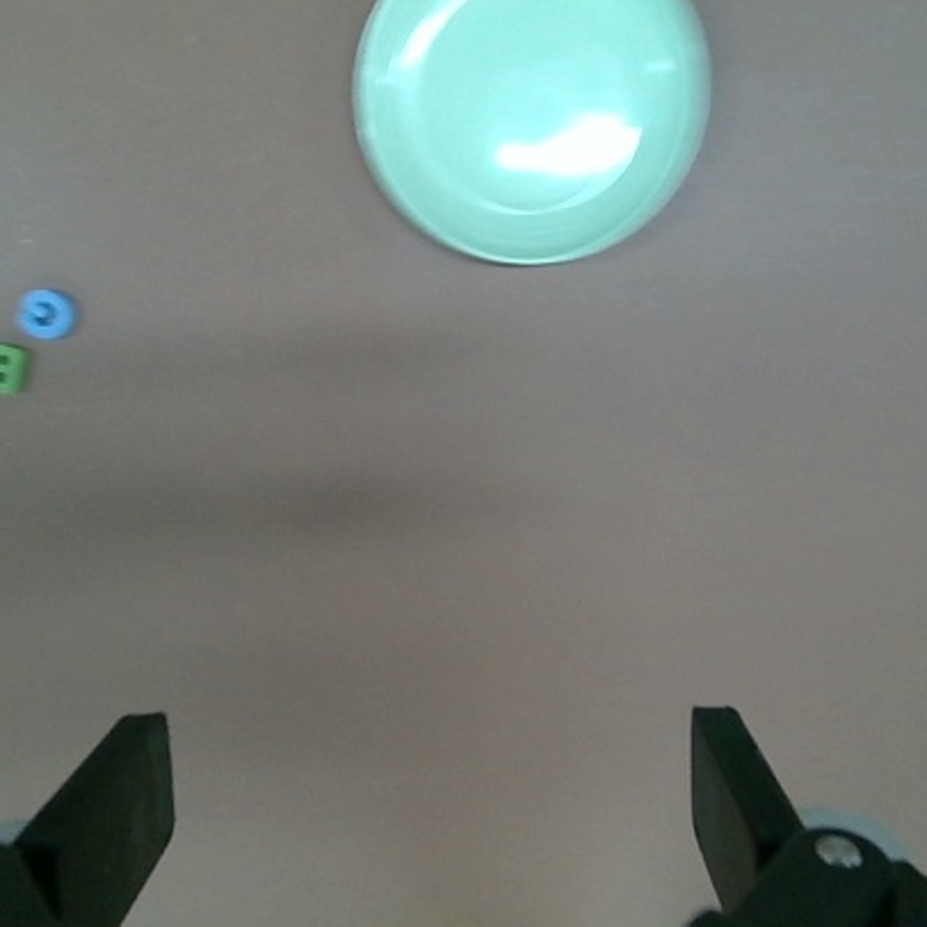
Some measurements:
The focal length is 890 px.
lateral correction for the green plate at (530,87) - 3.9cm right
the green plate vertical offset from gripper line, tool frame - 20.4cm up
the green plate approach-axis distance ahead of gripper - 38.5cm
